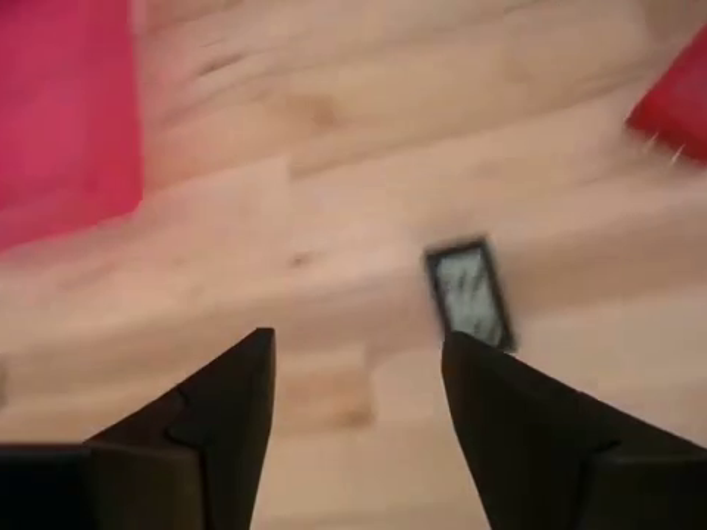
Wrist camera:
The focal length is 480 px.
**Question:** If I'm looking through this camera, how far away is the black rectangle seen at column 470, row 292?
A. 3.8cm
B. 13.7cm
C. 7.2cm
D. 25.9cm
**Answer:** D.

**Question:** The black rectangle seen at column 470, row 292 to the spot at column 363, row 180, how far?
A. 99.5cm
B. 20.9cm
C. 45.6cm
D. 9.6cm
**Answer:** D.

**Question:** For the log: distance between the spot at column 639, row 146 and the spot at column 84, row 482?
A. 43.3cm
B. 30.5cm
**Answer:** B.

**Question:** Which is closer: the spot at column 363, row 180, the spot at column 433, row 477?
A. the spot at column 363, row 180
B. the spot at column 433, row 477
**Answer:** B.

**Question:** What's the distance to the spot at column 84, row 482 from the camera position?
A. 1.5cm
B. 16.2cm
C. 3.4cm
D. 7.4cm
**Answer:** C.

